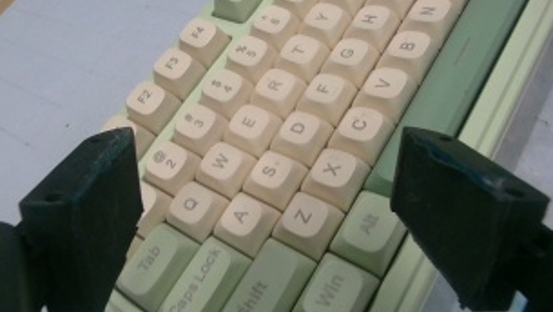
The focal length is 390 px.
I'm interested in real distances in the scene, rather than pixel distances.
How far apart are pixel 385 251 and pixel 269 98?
0.232 ft

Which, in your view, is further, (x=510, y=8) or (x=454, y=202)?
(x=510, y=8)

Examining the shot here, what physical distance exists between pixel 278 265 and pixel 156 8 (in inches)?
8.37

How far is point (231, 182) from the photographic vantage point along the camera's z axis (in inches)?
5.46

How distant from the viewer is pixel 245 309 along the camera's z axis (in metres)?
0.113

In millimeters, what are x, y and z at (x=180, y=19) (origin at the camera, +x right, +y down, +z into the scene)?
(-61, -86, 250)

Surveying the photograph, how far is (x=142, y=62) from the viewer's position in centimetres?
23.7

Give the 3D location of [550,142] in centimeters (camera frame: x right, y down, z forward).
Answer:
(9.8, -0.5, 14.8)

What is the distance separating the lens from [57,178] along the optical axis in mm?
76

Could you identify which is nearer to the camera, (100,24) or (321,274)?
(321,274)

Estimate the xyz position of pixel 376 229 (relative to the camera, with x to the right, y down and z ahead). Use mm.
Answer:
(29, 22, 118)

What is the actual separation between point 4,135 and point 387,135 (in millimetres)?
231

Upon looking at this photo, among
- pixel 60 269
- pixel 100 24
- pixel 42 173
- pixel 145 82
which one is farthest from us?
pixel 100 24

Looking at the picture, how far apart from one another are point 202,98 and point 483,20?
0.107m

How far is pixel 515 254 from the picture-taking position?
0.076m

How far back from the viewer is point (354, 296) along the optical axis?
109 millimetres

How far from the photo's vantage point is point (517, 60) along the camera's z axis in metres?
0.146

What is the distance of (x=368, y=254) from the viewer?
0.376 ft

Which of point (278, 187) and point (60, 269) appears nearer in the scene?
point (60, 269)

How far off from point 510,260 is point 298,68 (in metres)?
0.105

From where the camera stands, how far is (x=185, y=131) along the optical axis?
14.9 centimetres

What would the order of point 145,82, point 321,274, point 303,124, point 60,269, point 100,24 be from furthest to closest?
point 100,24 > point 145,82 > point 303,124 > point 321,274 > point 60,269

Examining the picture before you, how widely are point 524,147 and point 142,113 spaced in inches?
5.72
